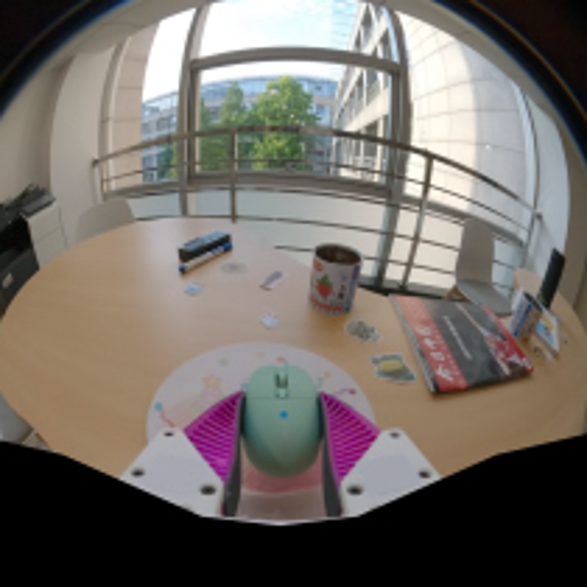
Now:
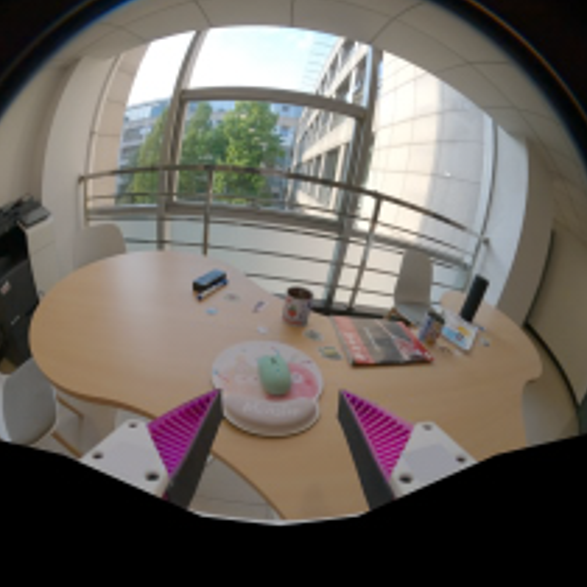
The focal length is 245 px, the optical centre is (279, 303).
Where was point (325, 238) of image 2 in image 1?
[373, 204]
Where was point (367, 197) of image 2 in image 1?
[415, 155]
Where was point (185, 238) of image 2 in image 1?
[212, 211]
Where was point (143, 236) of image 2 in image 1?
[165, 211]
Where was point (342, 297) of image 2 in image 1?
[394, 274]
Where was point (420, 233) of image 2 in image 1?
[475, 200]
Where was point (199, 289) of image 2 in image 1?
[186, 257]
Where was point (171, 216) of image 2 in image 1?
[195, 188]
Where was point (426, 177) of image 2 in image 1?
[470, 146]
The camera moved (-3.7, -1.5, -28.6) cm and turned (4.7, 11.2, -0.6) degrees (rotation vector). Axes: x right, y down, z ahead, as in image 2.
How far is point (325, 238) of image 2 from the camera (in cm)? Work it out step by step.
Same point in image 1: (373, 204)
Lens distortion: too large to triangulate
Depth ≈ 192.4 cm
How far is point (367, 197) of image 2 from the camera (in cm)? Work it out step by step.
Same point in image 1: (415, 155)
Lens distortion: too large to triangulate
Depth ≈ 173.0 cm
